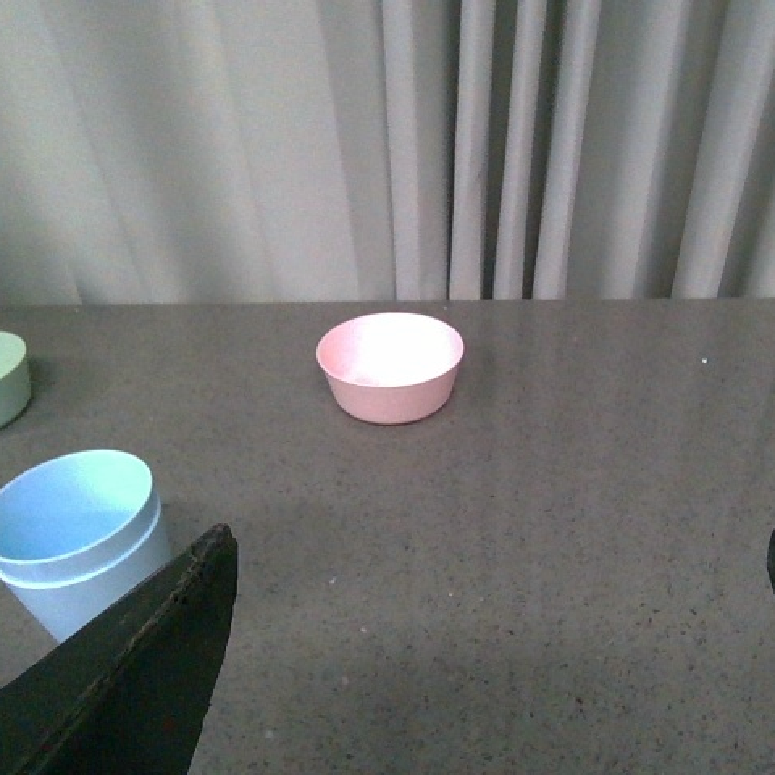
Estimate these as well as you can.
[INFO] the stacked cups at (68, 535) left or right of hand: Left.
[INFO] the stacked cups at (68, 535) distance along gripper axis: 18 centimetres.
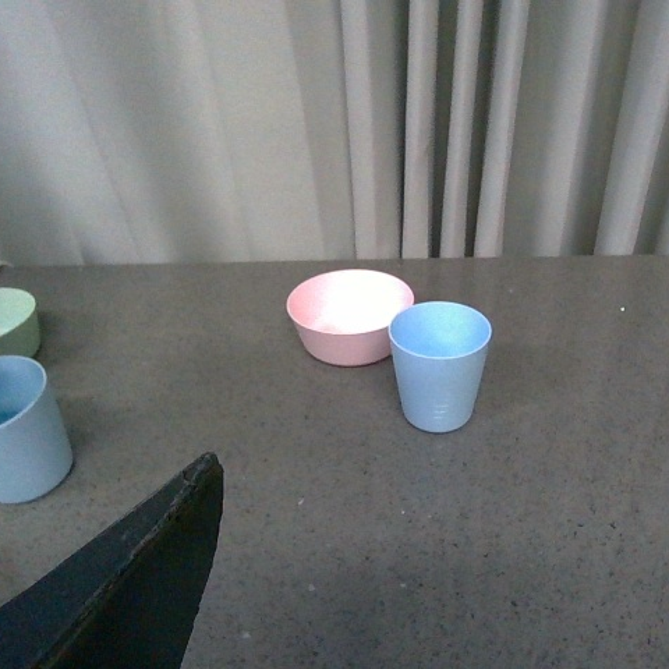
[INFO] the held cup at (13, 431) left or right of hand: Left.
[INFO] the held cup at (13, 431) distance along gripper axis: 21 centimetres.
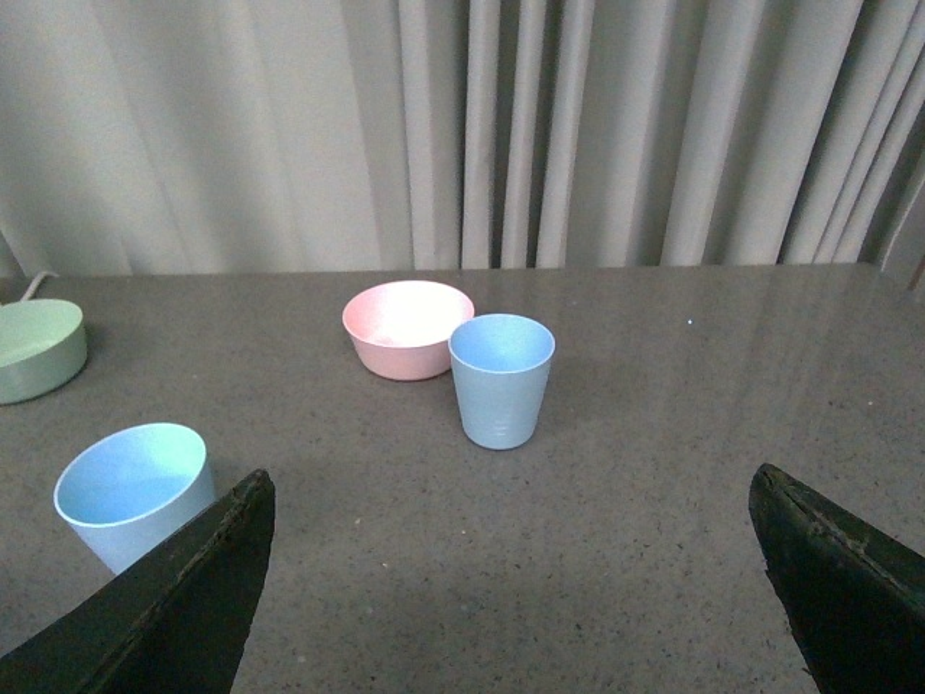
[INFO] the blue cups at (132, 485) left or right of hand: Left.
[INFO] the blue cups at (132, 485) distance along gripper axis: 19 centimetres.
